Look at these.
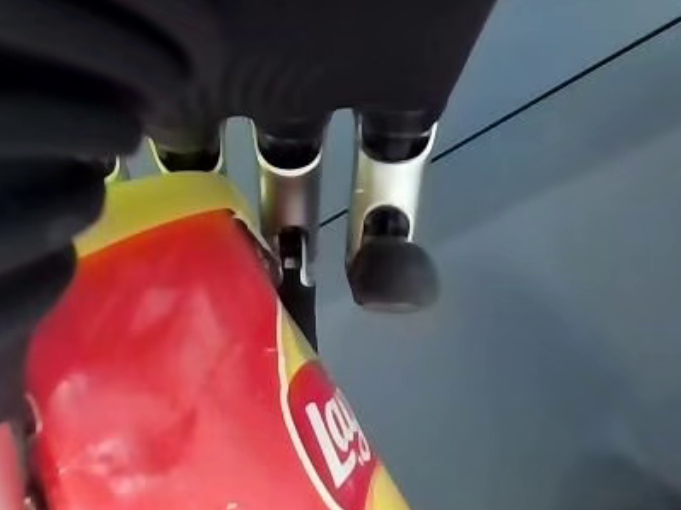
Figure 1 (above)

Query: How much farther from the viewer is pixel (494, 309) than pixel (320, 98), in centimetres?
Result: 19.9 cm.
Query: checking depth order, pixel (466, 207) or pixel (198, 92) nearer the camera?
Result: Pixel (198, 92).
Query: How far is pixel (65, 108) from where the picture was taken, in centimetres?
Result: 5.3 cm.
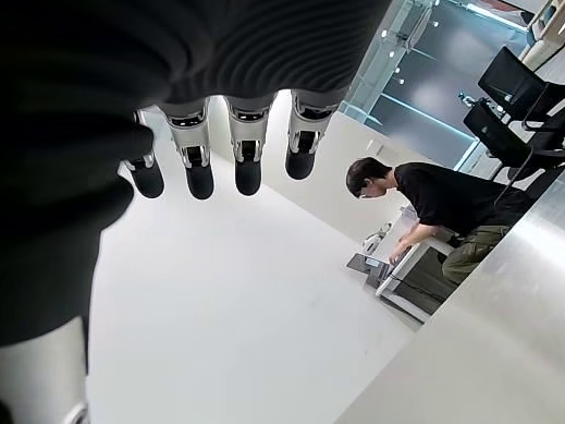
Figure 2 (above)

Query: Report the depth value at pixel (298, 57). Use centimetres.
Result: 7.7 cm.
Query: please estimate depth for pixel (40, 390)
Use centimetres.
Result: 5.5 cm.
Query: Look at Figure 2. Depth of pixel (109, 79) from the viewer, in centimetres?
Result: 4.9 cm.
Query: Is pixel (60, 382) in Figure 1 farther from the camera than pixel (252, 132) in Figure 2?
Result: Nope.
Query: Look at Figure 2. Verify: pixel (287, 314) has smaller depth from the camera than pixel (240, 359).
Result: Nope.
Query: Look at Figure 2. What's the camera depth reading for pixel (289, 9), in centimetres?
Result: 6.4 cm.
